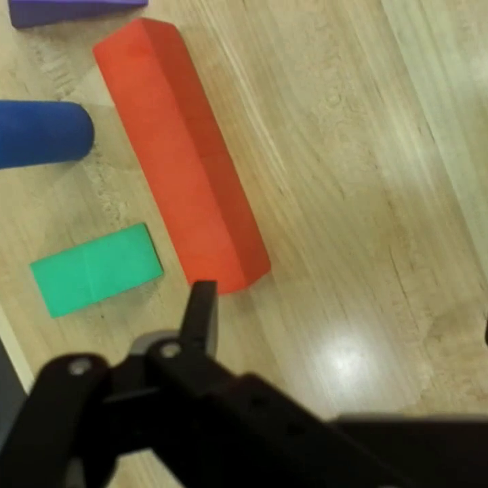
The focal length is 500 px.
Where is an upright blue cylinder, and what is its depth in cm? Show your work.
Location: (18, 134)
Edges: (18, 101), (18, 167)
Size in the image = 167 − 101 = 66 px
Real size ≈ 3.7 cm
Depth = focal length × real size ÷ size in the image = 500 × 3.7 ÷ 66 = 28.0 cm
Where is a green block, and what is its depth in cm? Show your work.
Location: (97, 270)
Edges: (40, 292), (154, 247)
Size in the image = √((154 − 40)² + (292 − 247)²) = 123 px
Real size ≈ 7.4 cm
Depth = focal length × real size ÷ size in the image = 500 × 7.4 ÷ 123 = 30.1 cm
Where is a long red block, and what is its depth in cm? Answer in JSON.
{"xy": [181, 155], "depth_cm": 26.1}
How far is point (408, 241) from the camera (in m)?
0.27
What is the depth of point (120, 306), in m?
0.35
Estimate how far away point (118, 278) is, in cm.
31.8
